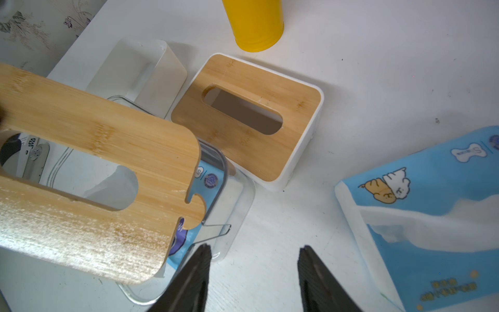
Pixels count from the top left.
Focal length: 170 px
<question>Check whether the end effector's approach axis comes within 2 inches of the blue tissue paper pack seen at [420, 207].</question>
<answer>no</answer>
<question>Where do I need to move, side to side and up and down, to be pointing at the wooden lid seen at [260, 152]? Use a full sentence.</question>
<answer>The lateral and vertical move bringing the gripper in line with the wooden lid seen at [260, 152] is 0.4 inches right and 0.2 inches up.</answer>
<question>How far into the scene is the wooden lid seen at [260, 152], counting from the camera? Use a full sentence.</question>
<answer>From the viewpoint of this photo, the wooden lid seen at [260, 152] is 7.5 inches away.</answer>
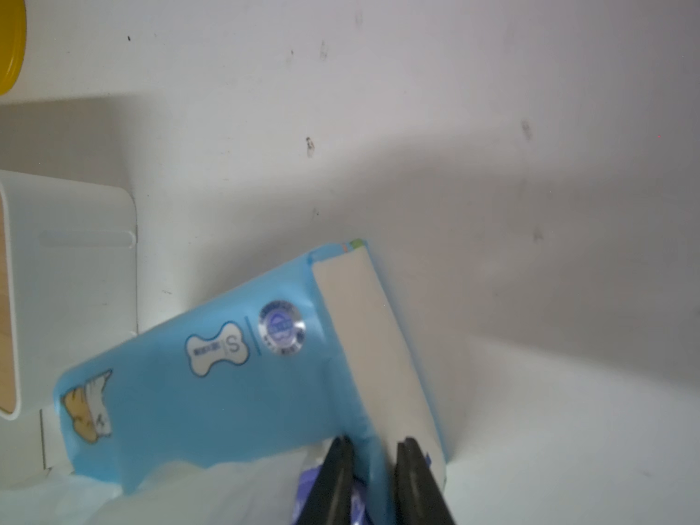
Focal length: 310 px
<question>Where do I need to move, side to side and up and down, to be pointing at the blue plastic tissue pack seen at [259, 370]? Use a full sentence.</question>
<answer>The lateral and vertical move bringing the gripper in line with the blue plastic tissue pack seen at [259, 370] is 1.4 inches left and 0.8 inches up.</answer>
<question>How far into the scene is the blue plastic tissue pack seen at [259, 370], counting from the camera? Use a full sentence.</question>
<answer>From the viewpoint of this photo, the blue plastic tissue pack seen at [259, 370] is 3.8 inches away.</answer>
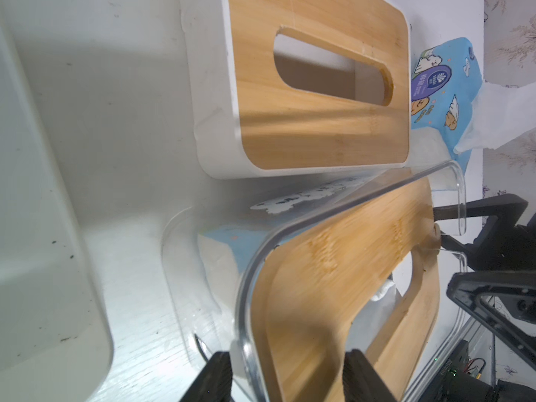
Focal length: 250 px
<question>Where do I need to move, side to side and up and down, to be pointing at the blue tissue paper pack seen at [447, 73]? Use a full sentence.</question>
<answer>The lateral and vertical move bringing the gripper in line with the blue tissue paper pack seen at [447, 73] is 6.9 inches right and 3.7 inches up.</answer>
<question>How far into the scene is the blue tissue paper pack seen at [447, 73], counting from the camera? Use a full sentence.</question>
<answer>From the viewpoint of this photo, the blue tissue paper pack seen at [447, 73] is 11.1 inches away.</answer>
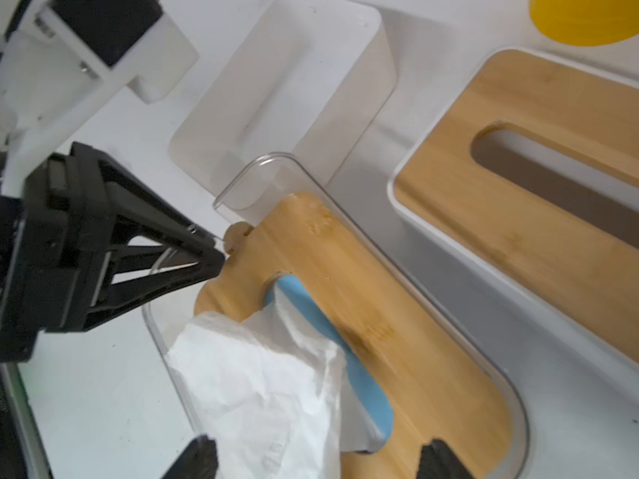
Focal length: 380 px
<question>How far into the scene is the white tissue sheet seen at [263, 370], counting from the camera? Use a full sentence.</question>
<answer>From the viewpoint of this photo, the white tissue sheet seen at [263, 370] is 6.8 inches away.</answer>
